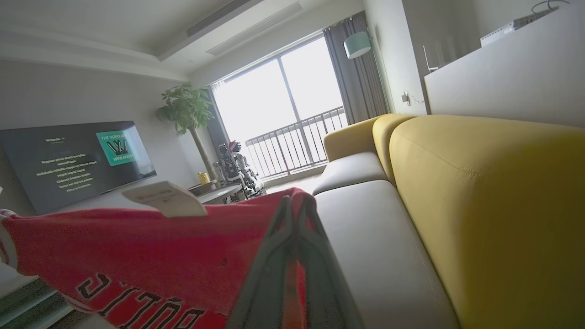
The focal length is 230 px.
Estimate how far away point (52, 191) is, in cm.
170.5
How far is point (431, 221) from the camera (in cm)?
62.6
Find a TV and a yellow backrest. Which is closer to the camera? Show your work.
TV: at (77, 160), depth ≈ 191.6 cm
Yellow backrest: at (493, 206), depth ≈ 37.0 cm
Depths: 37.0 < 191.6
Closer to the camera: yellow backrest
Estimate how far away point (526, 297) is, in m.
0.370
